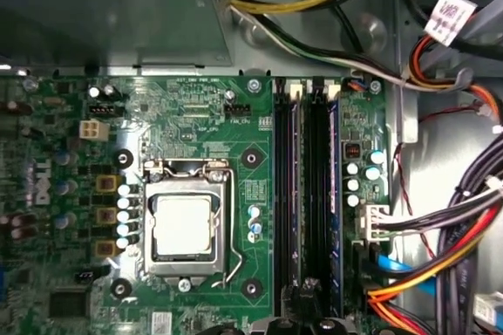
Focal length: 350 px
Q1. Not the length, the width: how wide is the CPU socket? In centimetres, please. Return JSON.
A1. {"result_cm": 4.9}

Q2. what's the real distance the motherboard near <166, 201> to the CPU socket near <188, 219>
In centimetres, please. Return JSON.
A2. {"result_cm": 1.6}

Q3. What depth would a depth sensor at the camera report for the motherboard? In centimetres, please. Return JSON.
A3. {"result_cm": 19.6}

